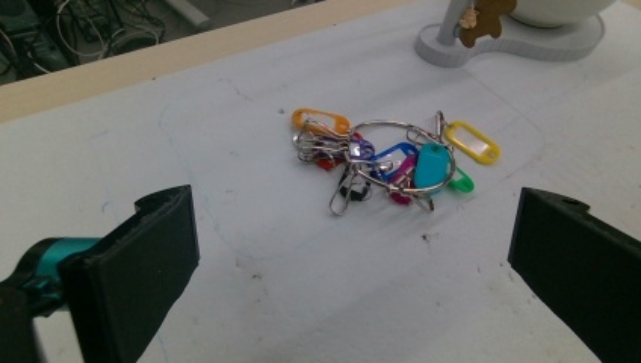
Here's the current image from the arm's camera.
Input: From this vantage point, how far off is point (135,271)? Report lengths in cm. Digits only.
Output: 6.1
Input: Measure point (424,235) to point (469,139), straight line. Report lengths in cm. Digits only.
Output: 10.4
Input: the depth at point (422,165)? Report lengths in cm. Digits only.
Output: 24.5
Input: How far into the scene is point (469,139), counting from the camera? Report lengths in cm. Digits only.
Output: 27.7
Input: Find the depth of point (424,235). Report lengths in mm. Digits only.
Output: 226
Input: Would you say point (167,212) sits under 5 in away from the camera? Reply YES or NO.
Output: YES.
